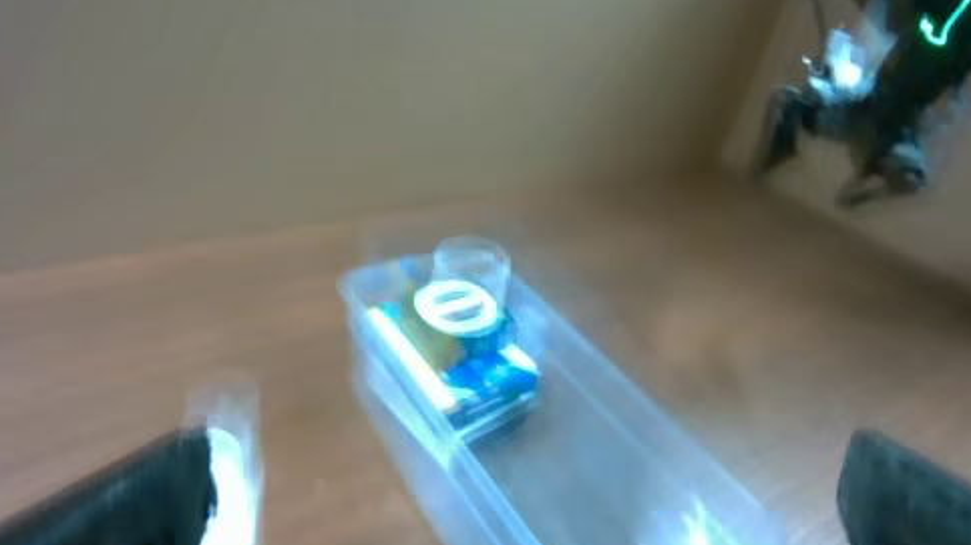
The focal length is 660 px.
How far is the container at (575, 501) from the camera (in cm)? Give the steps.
True size: about 15.9 cm
Edges: (442, 542), (612, 365)
Size in pixels = sqrt((612 - 442)^2 + (542 - 365)^2) = 245 px
Distance from the camera = focal length * true size / size in pixels = 660 * 15.9 / 245 = 42.8 cm
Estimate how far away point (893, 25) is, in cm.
49.5
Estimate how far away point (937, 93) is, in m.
0.486
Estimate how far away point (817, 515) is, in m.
0.466
